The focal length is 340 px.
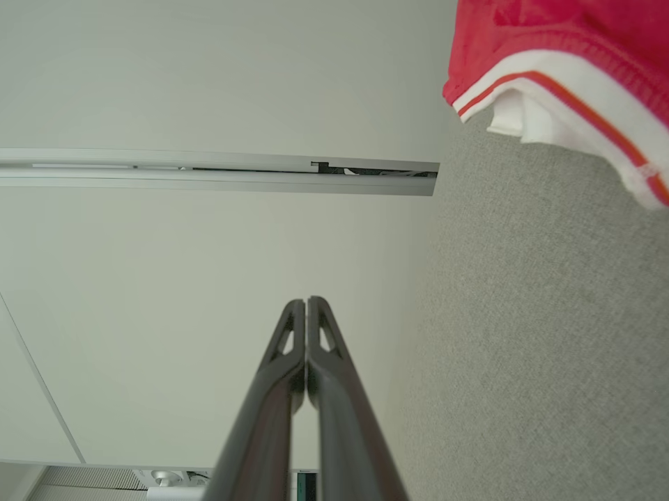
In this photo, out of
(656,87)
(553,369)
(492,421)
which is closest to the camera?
(656,87)

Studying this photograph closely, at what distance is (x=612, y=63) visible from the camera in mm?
106

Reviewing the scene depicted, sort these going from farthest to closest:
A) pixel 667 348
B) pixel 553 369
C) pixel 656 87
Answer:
1. pixel 553 369
2. pixel 667 348
3. pixel 656 87

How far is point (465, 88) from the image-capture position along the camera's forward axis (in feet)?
0.622

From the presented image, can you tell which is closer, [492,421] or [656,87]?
[656,87]

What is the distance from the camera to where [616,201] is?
158mm

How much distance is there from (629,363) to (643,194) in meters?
0.081

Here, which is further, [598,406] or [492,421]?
[492,421]

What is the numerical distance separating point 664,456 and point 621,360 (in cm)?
3.7

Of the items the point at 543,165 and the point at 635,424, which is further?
the point at 543,165

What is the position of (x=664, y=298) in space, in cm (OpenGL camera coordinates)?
(12.3, -1.8, -13.5)

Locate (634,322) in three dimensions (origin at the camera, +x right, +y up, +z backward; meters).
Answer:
(0.121, -0.029, -0.147)

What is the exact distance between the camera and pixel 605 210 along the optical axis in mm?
163

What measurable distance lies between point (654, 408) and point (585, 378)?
1.35 inches

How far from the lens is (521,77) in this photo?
13.0 cm

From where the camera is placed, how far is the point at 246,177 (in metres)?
0.511

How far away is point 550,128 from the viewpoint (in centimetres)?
12.8

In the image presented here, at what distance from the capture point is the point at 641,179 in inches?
4.14

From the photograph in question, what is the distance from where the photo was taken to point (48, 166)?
459mm

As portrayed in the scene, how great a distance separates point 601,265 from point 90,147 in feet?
1.888

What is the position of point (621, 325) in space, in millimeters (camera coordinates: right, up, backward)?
(121, -32, -153)

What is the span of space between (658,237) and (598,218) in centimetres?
3.1

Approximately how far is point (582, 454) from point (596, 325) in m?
0.063
